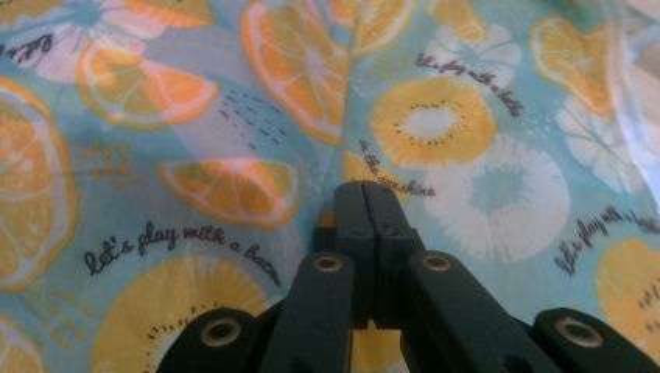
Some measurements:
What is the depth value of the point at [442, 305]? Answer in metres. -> 0.058
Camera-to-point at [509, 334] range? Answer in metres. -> 0.051
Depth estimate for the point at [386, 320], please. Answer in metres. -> 0.080
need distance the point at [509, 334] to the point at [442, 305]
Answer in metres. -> 0.011
